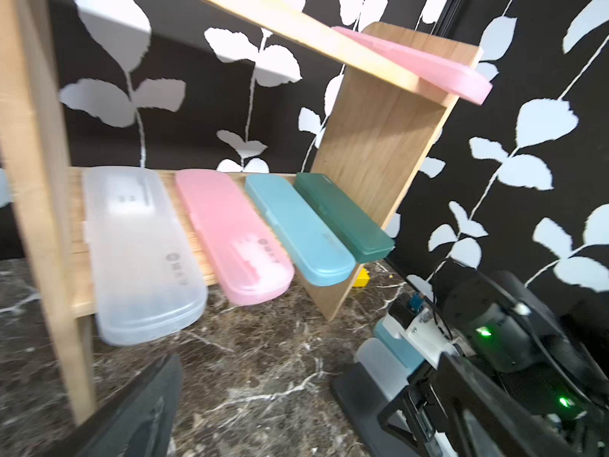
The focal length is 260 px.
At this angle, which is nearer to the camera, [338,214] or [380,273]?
[338,214]

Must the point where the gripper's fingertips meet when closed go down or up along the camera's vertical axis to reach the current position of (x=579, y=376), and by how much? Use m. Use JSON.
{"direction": "down", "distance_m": 0.056}

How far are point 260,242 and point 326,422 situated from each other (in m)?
0.291

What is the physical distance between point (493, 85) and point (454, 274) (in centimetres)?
46.8

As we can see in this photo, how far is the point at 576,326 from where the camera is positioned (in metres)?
0.206

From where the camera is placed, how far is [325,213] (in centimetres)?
38.8

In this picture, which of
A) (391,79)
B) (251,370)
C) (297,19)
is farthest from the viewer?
(251,370)

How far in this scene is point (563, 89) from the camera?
0.512m

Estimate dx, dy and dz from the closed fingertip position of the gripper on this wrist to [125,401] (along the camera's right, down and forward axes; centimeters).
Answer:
(-4.9, -0.7, -2.9)

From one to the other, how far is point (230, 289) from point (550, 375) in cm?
27.1

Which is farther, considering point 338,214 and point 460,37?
point 460,37

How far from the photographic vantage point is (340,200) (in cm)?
42.6

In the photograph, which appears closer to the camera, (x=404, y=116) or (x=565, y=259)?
(x=404, y=116)

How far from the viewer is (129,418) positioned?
0.218 ft

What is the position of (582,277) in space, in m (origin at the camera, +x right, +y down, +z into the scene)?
(0.586, 0.097, 0.520)

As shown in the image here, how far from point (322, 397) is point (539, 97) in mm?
730

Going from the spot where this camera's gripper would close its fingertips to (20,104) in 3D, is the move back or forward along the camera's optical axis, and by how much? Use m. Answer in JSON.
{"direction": "forward", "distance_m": 0.022}

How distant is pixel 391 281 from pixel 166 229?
0.609m

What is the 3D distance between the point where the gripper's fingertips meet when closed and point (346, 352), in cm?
44.1

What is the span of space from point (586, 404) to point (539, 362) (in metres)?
0.033

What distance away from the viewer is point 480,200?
2.135ft

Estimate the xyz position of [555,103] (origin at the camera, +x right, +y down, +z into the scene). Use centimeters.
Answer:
(53.8, -25.2, 52.3)

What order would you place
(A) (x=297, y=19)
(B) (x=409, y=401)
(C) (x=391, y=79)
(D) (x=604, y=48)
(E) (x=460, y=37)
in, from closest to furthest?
(A) (x=297, y=19), (C) (x=391, y=79), (B) (x=409, y=401), (D) (x=604, y=48), (E) (x=460, y=37)

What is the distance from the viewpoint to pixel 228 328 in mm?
456

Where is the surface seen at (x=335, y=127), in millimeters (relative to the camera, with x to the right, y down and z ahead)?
(57, -175, 467)

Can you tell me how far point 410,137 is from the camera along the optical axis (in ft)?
1.168

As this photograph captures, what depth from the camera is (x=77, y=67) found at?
1.207ft
